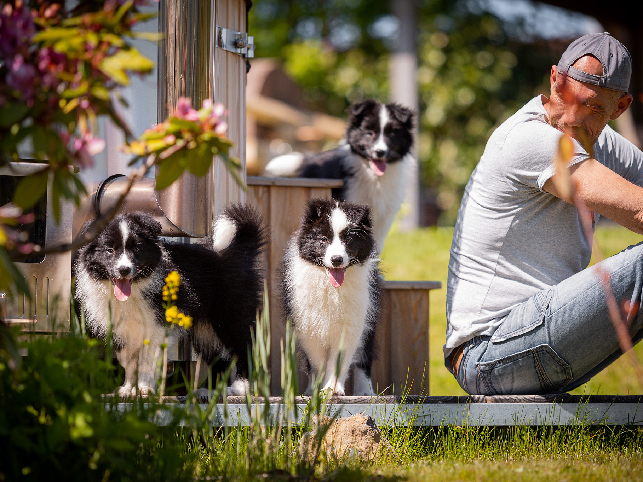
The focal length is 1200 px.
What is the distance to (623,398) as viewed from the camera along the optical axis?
17.3 feet

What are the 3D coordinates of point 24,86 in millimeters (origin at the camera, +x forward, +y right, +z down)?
(2878, -712, -371)

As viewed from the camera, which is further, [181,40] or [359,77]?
[359,77]

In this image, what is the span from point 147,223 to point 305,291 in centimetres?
85

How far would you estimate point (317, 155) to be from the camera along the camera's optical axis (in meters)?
8.91

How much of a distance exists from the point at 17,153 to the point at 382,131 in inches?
207

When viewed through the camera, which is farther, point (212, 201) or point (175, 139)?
point (212, 201)

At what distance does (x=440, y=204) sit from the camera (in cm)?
2791

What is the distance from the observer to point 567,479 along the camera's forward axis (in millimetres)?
4082

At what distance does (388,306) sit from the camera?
6938mm

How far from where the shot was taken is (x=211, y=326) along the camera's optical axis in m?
5.79

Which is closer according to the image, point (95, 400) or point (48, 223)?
point (95, 400)

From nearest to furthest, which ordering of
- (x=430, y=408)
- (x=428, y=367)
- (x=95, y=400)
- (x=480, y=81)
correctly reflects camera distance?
(x=95, y=400), (x=430, y=408), (x=428, y=367), (x=480, y=81)

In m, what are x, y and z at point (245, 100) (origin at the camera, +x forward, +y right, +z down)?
(6.29, -0.40, -0.74)

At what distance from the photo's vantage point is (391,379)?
6.94 m

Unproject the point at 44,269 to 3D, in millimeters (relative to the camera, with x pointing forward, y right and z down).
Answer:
(5309, -1227, 125)

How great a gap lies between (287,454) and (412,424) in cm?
98

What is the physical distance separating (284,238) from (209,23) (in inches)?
68.8

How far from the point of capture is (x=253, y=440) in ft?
13.5

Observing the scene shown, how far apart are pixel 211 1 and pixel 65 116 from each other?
9.03 ft

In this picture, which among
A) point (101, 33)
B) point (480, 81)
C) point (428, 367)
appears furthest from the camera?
point (480, 81)

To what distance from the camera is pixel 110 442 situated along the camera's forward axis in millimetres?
3089

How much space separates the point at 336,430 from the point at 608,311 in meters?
1.21
